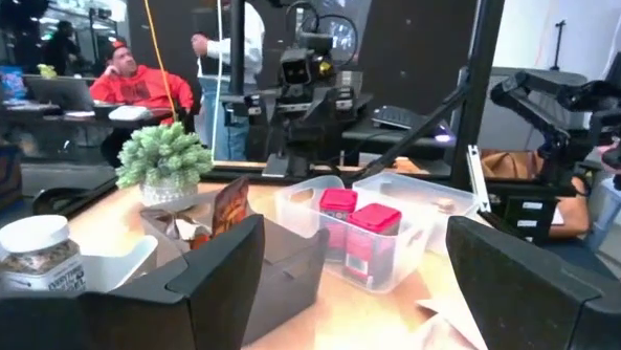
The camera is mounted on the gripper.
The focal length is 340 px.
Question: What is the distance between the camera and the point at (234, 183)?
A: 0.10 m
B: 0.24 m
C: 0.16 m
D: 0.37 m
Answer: D

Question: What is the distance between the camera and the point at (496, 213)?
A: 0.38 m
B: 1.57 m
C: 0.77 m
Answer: C

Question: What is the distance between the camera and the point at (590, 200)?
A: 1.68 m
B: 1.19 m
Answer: B

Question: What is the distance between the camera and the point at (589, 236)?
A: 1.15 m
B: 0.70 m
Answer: A

